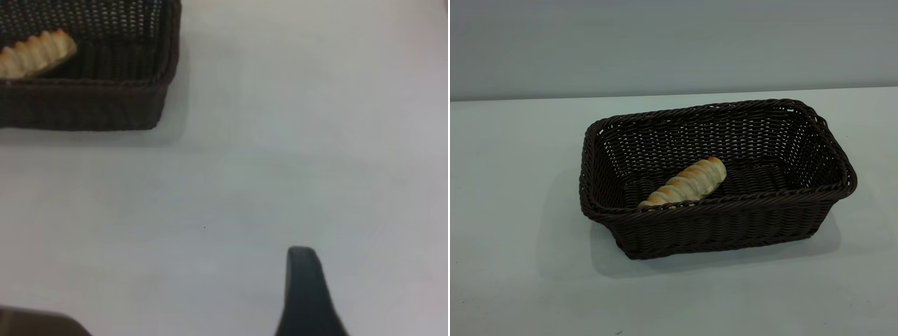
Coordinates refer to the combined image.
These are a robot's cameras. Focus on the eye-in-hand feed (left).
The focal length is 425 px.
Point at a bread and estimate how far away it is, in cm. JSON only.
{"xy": [35, 55], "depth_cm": 55.3}
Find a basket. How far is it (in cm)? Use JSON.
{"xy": [84, 105], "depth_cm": 49.7}
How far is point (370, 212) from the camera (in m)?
0.52
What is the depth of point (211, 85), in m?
0.61
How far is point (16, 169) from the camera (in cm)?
53.1
